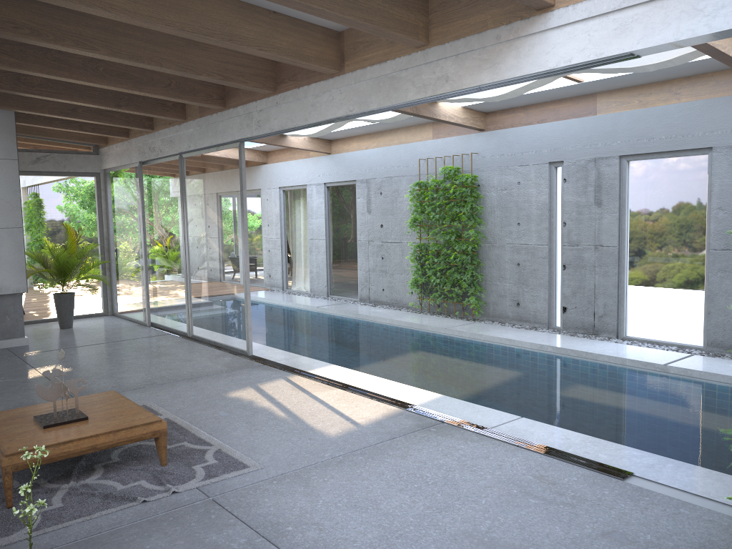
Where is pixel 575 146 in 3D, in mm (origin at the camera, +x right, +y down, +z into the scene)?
(2952, -1801, 8949)

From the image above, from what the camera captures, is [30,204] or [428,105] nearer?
[428,105]

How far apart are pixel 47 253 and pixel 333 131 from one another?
565 cm

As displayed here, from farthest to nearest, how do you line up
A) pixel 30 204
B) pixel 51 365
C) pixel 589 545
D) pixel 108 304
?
pixel 108 304 > pixel 30 204 > pixel 51 365 > pixel 589 545

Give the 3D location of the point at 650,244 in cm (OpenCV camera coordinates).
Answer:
(372, -39, 830)

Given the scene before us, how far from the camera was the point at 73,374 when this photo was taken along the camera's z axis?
7393 mm

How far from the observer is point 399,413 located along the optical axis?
224 inches

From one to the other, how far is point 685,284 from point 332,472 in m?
5.71

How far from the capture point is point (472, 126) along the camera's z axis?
10.1 metres

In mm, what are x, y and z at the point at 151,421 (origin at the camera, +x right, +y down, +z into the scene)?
(-1526, 1043, 4502)

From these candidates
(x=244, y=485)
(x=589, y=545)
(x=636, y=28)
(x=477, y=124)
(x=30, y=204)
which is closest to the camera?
(x=589, y=545)

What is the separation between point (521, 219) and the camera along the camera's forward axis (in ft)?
32.0

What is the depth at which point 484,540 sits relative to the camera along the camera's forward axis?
3.45 meters

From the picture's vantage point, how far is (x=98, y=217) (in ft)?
38.8

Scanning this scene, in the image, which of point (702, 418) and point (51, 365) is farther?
point (51, 365)

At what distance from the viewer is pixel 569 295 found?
30.2 feet

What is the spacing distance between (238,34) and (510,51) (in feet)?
7.52

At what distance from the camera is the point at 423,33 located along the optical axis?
16.6ft

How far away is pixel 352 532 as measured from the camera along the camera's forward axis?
11.7ft

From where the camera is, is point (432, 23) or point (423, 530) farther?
point (432, 23)

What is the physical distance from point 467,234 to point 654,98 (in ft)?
11.5

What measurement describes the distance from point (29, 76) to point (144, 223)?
3.39 meters

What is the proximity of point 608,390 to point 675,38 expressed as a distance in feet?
12.7
